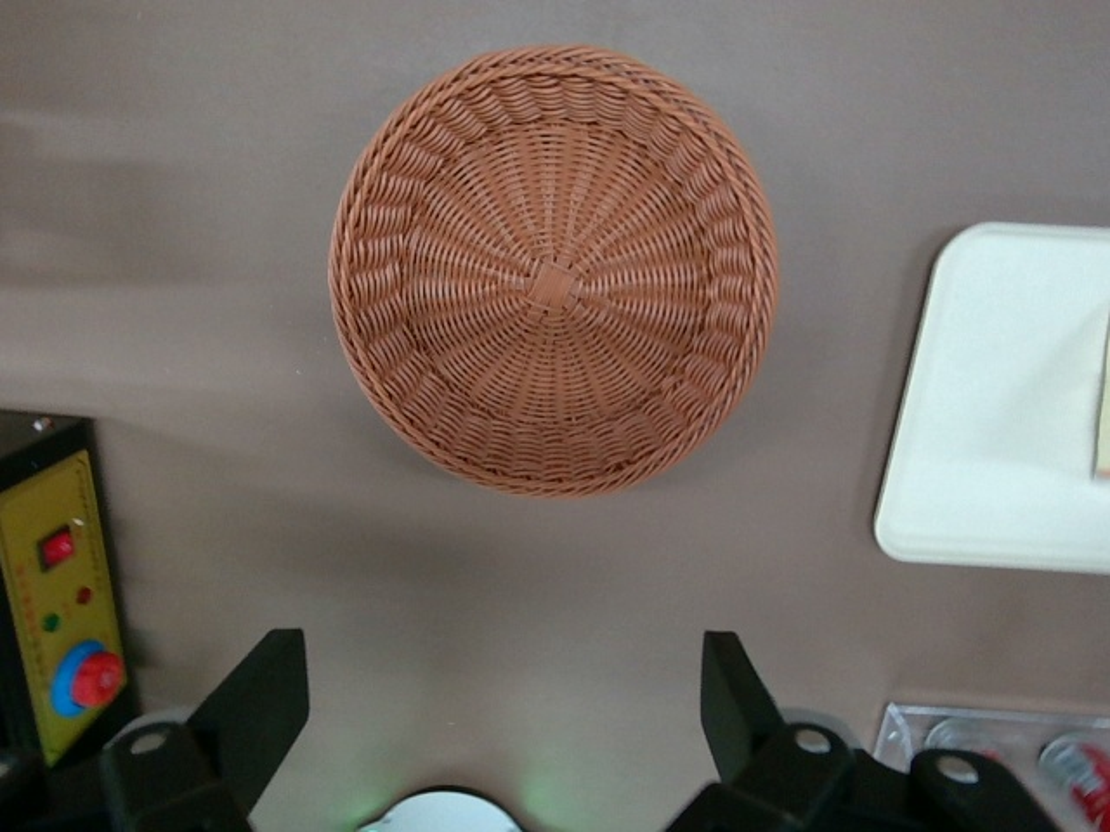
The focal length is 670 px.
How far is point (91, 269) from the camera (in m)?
0.50
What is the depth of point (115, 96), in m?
0.46
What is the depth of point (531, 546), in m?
0.57
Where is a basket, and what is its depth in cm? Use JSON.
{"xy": [557, 273], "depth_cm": 47.9}
